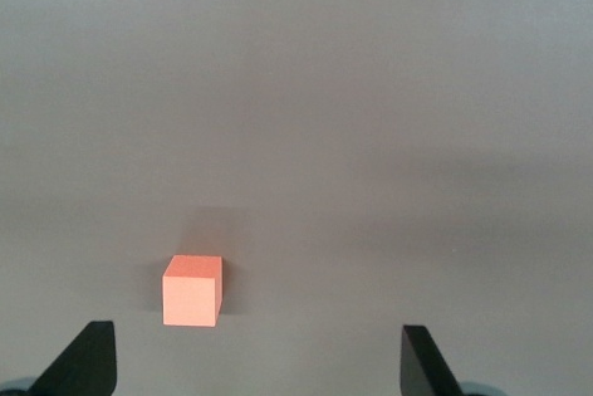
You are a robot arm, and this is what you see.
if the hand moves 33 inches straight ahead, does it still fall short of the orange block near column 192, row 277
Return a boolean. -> False
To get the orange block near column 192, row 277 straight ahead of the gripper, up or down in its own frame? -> Down
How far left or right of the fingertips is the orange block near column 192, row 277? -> 4.1 inches left
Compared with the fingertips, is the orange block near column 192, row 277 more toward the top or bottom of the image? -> Top
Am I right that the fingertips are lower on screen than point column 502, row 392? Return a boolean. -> False
